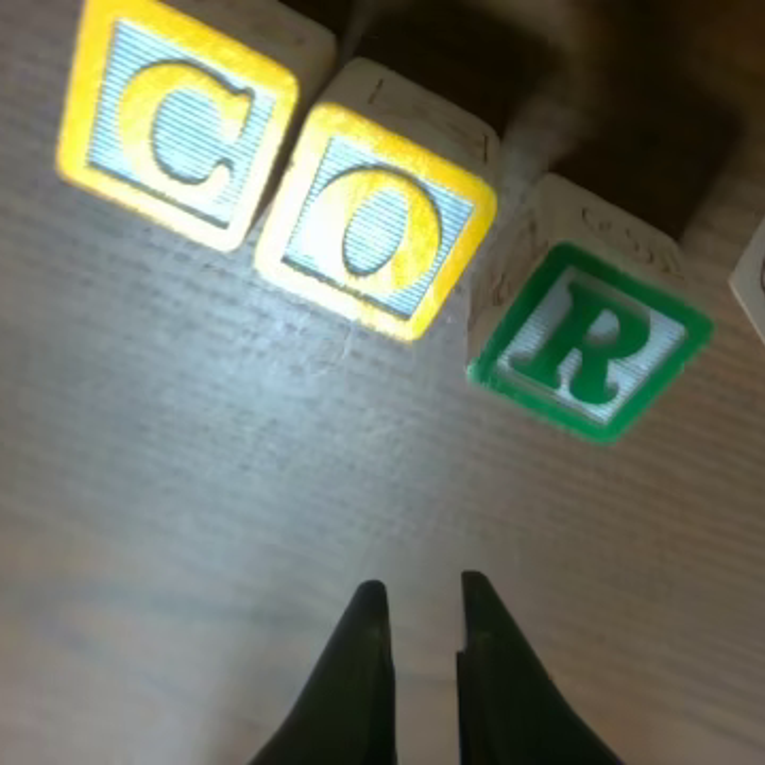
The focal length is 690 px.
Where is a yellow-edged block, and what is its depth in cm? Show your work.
Position in the image: (196, 77)
Endpoints: (77, 47), (281, 143)
Size in pixels = √((281 - 77)² + (143 - 47)²) = 225 px
True size ≈ 2.9 cm
Depth = focal length · true size / size in pixels = 690 · 2.9 / 225 = 8.9 cm
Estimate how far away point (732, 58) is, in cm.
11.1
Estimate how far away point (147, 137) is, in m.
0.098
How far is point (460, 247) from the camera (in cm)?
10.3
